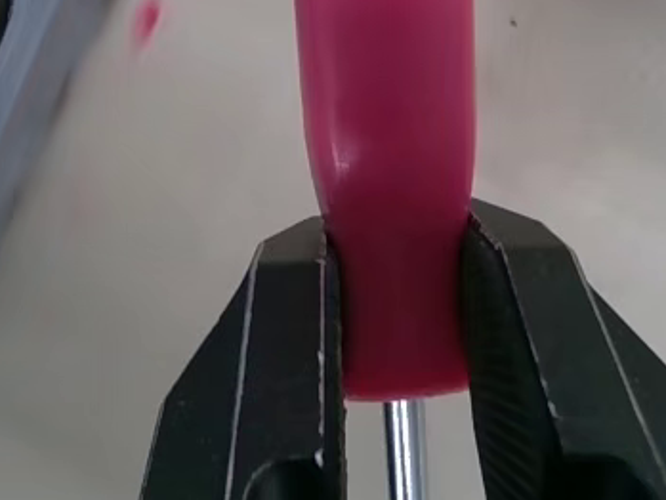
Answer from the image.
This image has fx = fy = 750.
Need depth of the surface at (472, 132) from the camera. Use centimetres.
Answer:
8.8 centimetres
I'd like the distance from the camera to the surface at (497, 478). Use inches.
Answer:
3.0 inches
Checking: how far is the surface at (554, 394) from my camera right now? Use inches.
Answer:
2.5 inches
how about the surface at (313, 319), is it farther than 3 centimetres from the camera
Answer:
yes
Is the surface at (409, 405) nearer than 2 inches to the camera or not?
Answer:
no
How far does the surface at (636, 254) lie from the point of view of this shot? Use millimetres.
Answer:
131 millimetres
